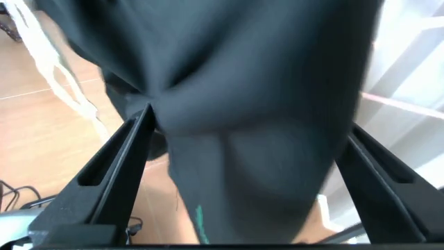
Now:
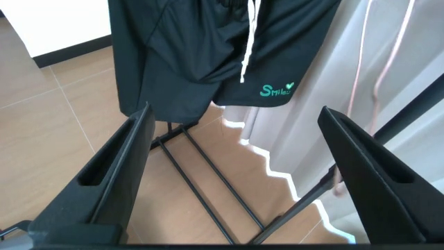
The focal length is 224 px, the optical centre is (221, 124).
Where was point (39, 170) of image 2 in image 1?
[81, 149]
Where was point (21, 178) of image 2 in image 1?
[65, 153]
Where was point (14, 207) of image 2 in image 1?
[55, 179]
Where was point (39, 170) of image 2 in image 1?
[80, 149]
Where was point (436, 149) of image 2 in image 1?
out of view
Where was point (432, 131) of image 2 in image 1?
out of view
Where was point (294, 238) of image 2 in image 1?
out of view
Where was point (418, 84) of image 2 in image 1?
out of view
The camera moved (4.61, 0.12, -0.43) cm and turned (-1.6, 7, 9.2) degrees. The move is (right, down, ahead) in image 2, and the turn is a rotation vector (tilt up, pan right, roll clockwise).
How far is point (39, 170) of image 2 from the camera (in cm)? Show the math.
Same point in image 1: (81, 149)
Lens distortion: small
Without the rotation = (81, 149) rotated by (1.6, -7, -9.2) degrees = (46, 171)
Shift in x = 46 - 39 = 7 px, too small to triangulate
Estimated depth ~ 107.3 cm
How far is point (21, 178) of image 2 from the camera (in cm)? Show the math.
Same point in image 1: (65, 153)
Lens distortion: small
Without the rotation = (65, 153) rotated by (1.6, -7, -9.2) degrees = (29, 178)
Shift in x = 29 - 21 = 8 px, too small to triangulate
Estimated depth ~ 103.3 cm
